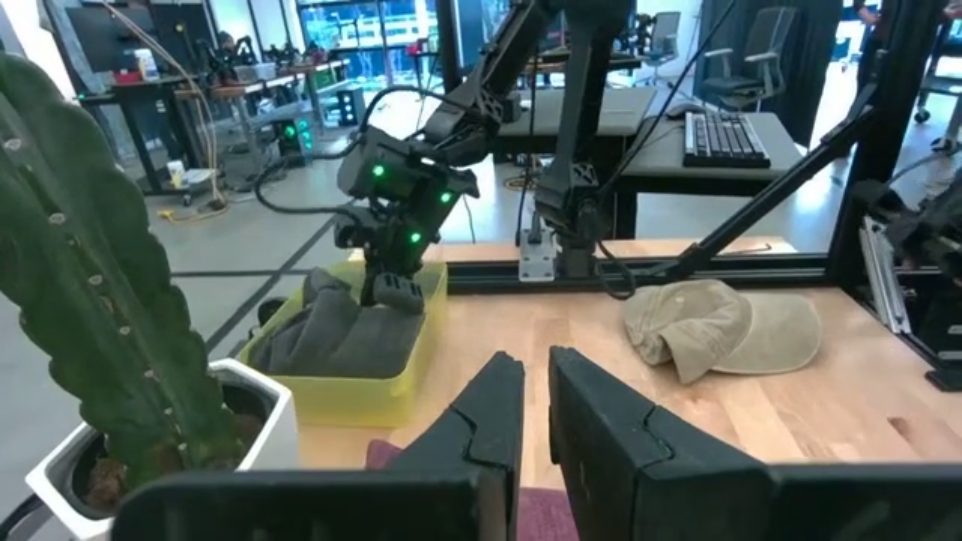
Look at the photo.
<question>Quick one: fingertip distance to the bin at pixel (353, 386)?
1) 65.9 centimetres 2) 22.8 centimetres 3) 38.8 centimetres</question>
<answer>3) 38.8 centimetres</answer>
